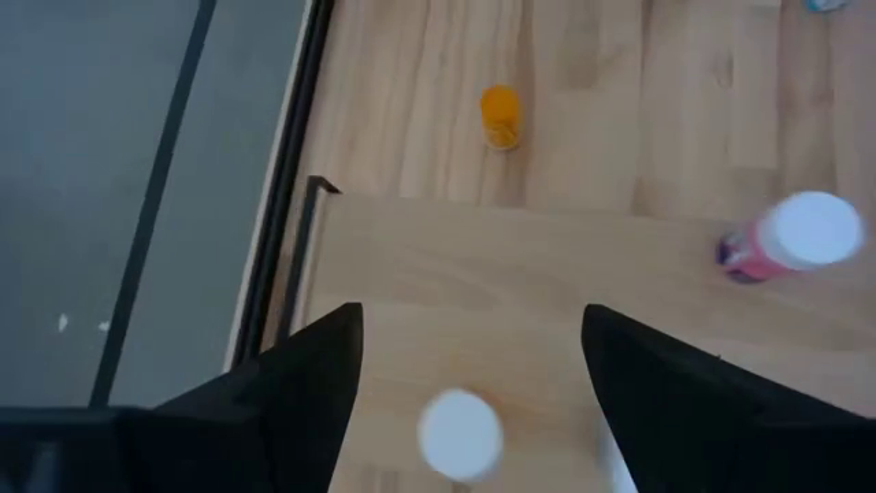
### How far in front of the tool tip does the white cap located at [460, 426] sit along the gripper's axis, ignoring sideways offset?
3.8 inches

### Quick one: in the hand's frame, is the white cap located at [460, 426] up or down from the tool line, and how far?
down: 4.6 inches

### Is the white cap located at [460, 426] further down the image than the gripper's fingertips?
yes

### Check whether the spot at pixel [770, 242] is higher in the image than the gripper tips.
yes

